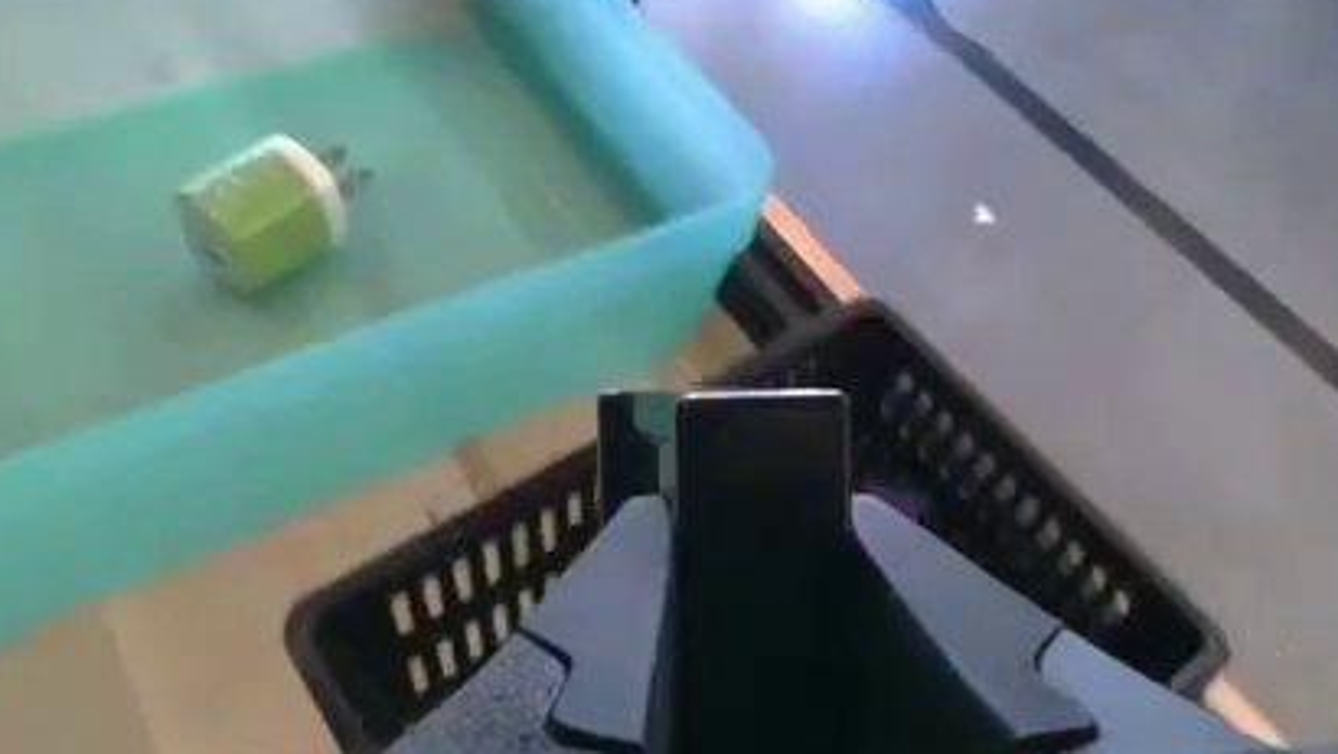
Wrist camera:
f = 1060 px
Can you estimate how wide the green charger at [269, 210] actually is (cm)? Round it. 4 cm
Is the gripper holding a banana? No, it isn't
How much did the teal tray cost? The photo can't show what the tray cost.
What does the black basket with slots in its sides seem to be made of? Plastic
